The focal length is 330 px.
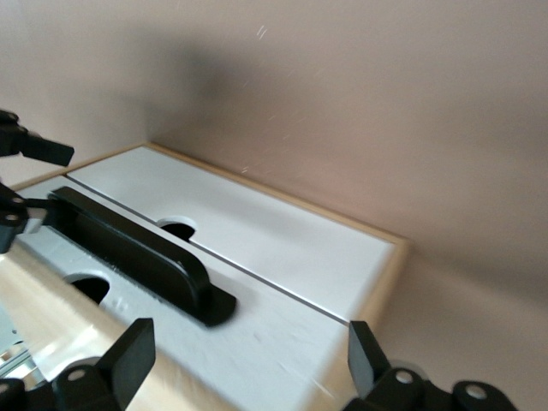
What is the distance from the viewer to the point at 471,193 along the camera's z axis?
240mm

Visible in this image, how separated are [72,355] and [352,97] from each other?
27.7 centimetres

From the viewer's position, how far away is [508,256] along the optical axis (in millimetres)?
245

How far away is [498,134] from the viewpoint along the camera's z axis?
0.215m

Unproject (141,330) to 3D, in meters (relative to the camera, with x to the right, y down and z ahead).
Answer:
(-0.056, 0.052, 0.137)

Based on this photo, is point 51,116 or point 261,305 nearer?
point 261,305

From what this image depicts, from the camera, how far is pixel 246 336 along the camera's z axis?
0.187 metres

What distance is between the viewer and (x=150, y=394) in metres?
0.169

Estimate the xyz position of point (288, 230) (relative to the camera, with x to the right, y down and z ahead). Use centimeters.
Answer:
(1.1, 2.0, 27.4)

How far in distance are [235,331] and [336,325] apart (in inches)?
2.33

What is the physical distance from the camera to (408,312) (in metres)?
0.317

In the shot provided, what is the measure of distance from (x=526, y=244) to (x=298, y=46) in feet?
0.738

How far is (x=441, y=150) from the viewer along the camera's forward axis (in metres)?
0.238

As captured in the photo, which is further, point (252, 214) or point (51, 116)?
point (51, 116)

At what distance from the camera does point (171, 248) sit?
0.206 meters

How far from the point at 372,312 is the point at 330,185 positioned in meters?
0.128

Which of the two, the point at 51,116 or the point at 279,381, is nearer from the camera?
the point at 279,381

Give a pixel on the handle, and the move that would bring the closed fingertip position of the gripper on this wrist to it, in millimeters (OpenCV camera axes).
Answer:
(136, 249), offset (-82, -31, 55)
